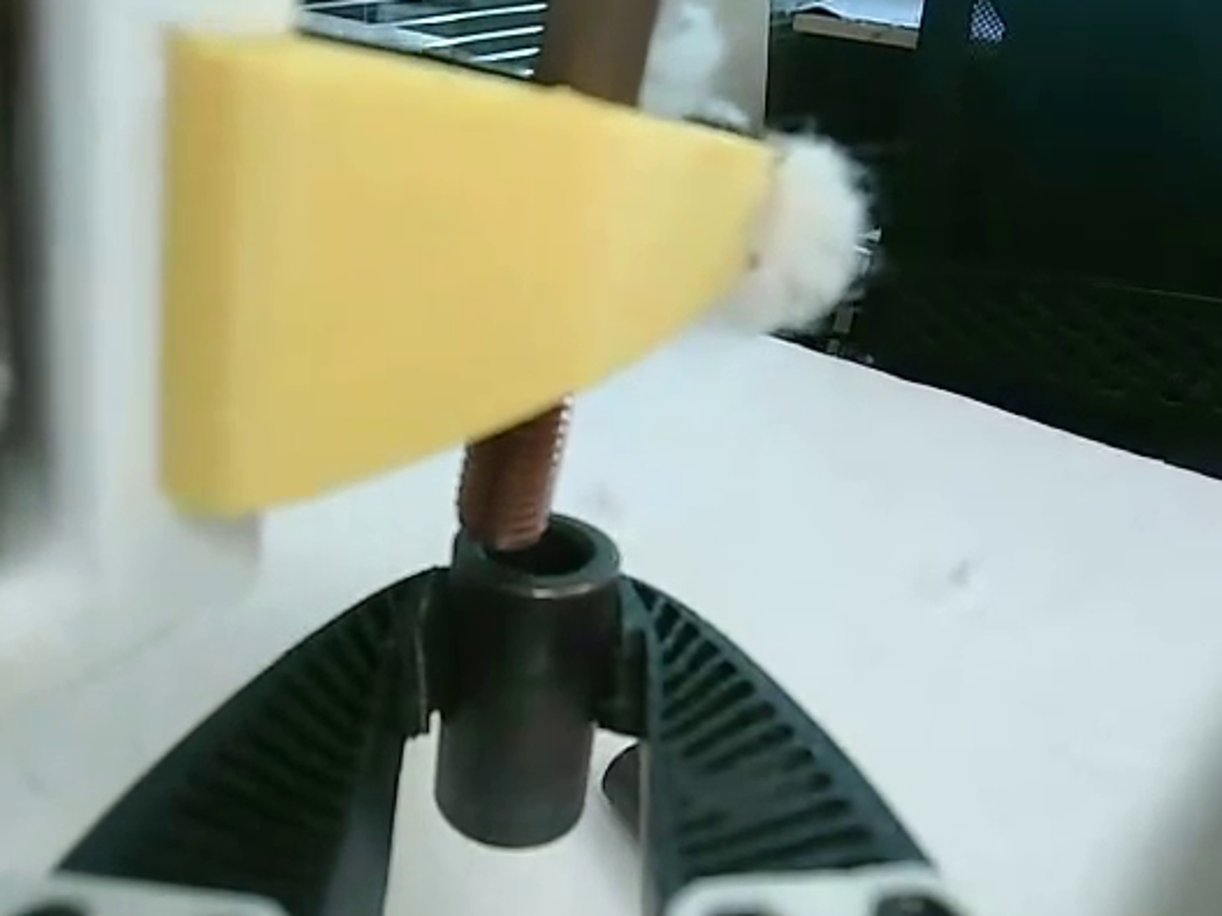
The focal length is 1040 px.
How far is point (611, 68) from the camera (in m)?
0.083
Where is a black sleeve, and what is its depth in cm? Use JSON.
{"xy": [527, 692], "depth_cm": 11.7}
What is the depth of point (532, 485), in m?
0.108
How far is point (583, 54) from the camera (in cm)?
8.3
